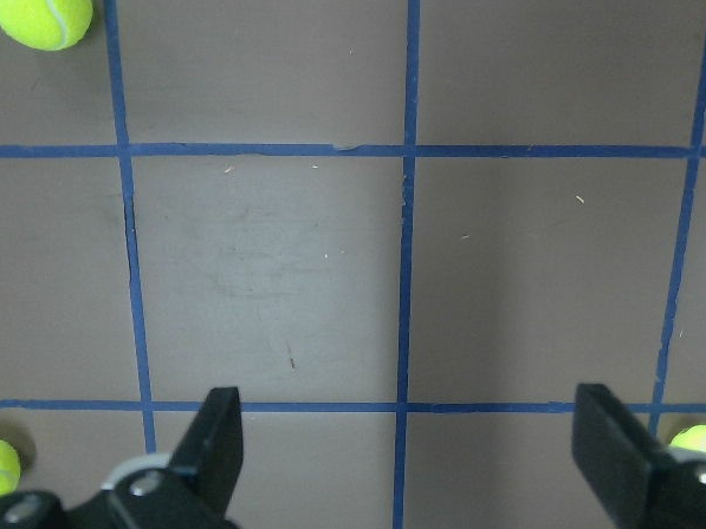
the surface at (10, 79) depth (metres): 0.455
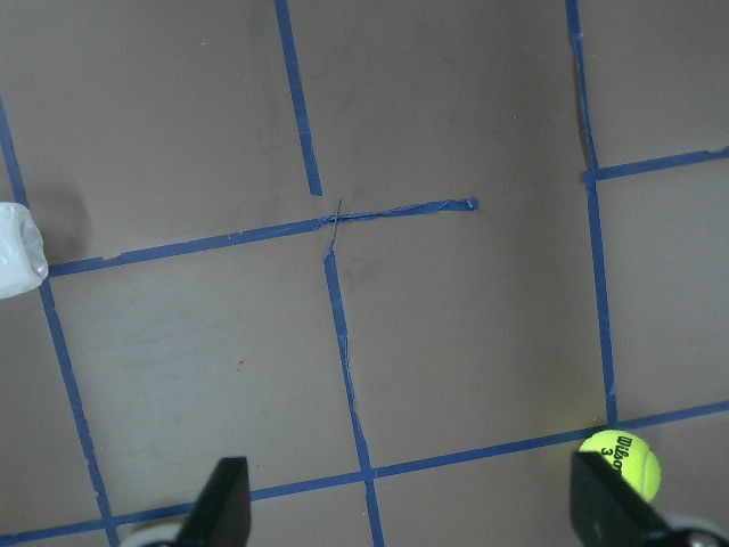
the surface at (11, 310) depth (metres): 0.452
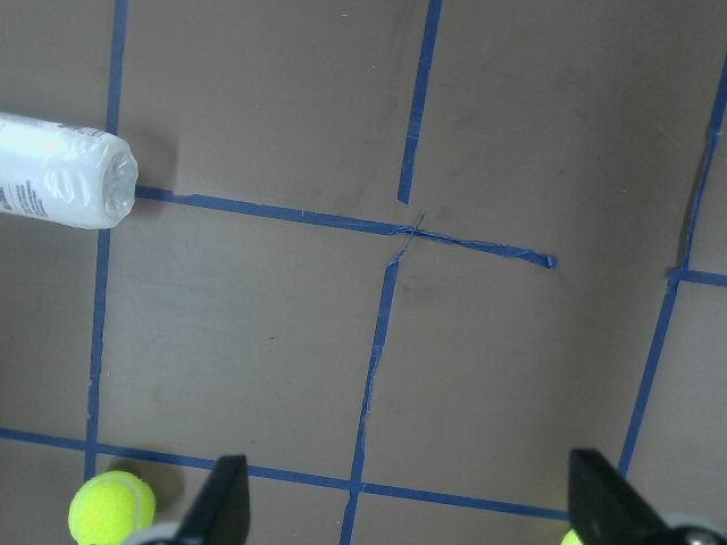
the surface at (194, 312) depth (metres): 0.455
